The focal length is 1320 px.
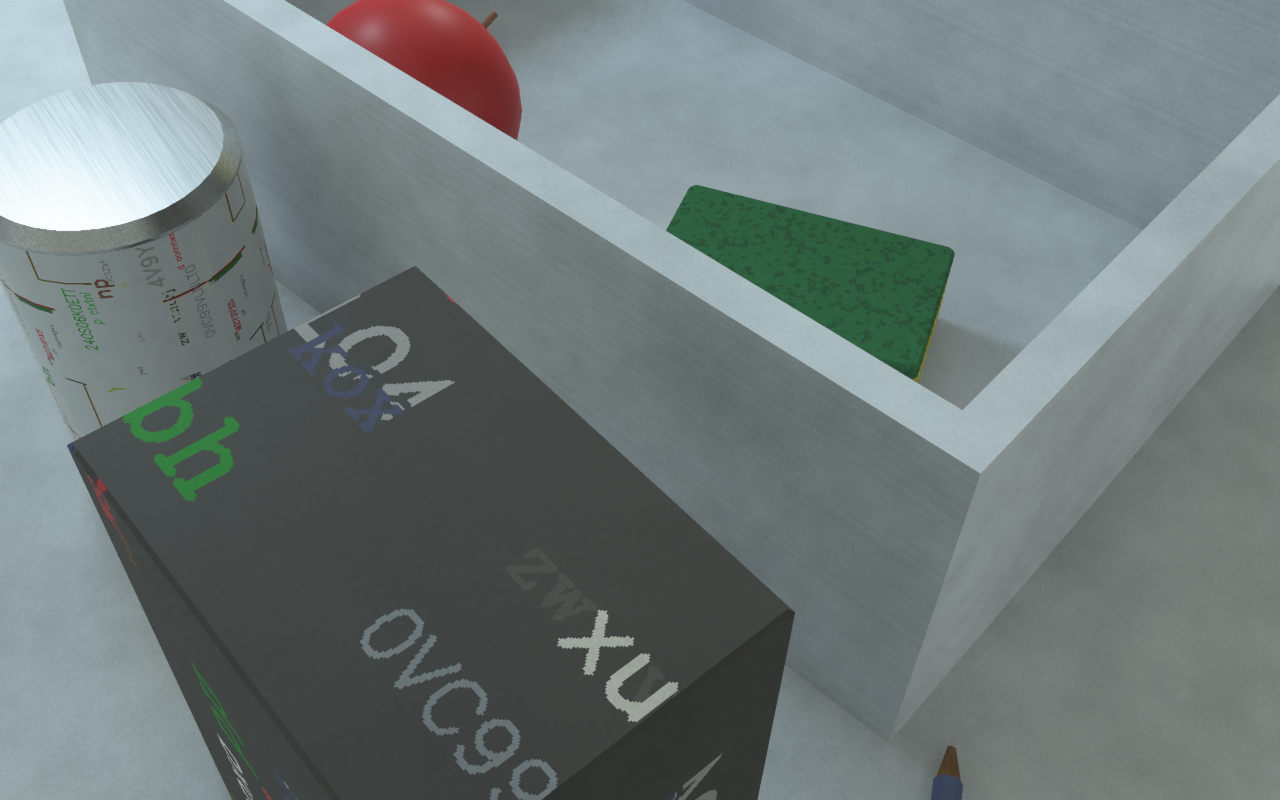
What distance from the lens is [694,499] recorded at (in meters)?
0.367

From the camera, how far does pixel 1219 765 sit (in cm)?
36.6

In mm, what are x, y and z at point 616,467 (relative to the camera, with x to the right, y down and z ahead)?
(-4, 10, 200)

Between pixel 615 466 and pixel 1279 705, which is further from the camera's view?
pixel 1279 705

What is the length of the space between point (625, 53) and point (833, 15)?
9.3cm

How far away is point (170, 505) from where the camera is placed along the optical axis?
7.60 inches

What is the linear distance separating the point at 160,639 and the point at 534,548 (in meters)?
0.089

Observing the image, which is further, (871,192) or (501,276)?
(871,192)

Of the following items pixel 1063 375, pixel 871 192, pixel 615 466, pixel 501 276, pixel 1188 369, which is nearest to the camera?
pixel 615 466

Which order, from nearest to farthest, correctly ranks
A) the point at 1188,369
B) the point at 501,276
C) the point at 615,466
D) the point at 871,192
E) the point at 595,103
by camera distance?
the point at 615,466
the point at 501,276
the point at 1188,369
the point at 871,192
the point at 595,103

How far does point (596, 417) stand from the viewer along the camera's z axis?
0.380m

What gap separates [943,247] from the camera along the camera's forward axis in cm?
45.4

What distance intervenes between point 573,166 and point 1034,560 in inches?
9.67

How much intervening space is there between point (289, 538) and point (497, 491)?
1.21 inches

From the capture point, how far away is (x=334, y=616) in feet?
0.594

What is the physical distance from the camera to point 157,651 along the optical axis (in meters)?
0.382

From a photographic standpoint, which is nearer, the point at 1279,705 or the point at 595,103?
the point at 1279,705

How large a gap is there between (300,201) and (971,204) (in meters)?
0.259

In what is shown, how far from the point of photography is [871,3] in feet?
1.785

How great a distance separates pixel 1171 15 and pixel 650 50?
0.736 feet

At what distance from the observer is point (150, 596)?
21.4cm

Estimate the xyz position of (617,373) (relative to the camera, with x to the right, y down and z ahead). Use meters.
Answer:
(-0.006, -0.007, 0.358)

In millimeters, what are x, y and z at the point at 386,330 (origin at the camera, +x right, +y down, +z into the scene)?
(-42, -12, 218)
